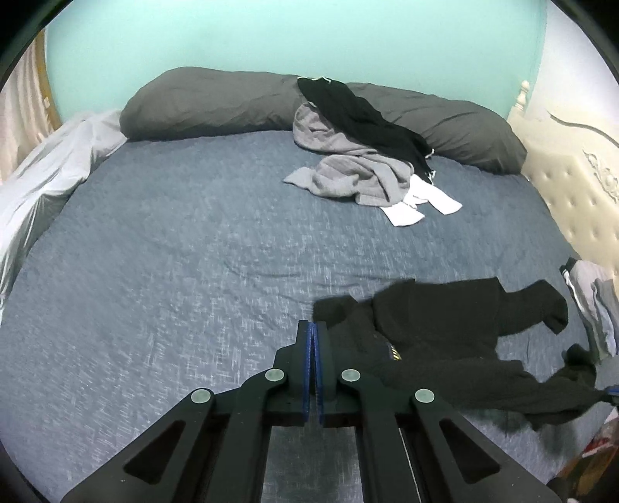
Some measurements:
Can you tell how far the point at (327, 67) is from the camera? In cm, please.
About 77.4 centimeters.
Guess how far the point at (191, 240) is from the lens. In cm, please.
Roughly 42.0 centimeters from the viewpoint.
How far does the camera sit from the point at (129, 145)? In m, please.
0.659 meters.
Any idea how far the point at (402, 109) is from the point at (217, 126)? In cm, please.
Roughly 67.9 centimeters in a straight line.
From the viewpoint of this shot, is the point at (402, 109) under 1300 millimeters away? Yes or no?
Yes
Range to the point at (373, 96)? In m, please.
0.750 meters.
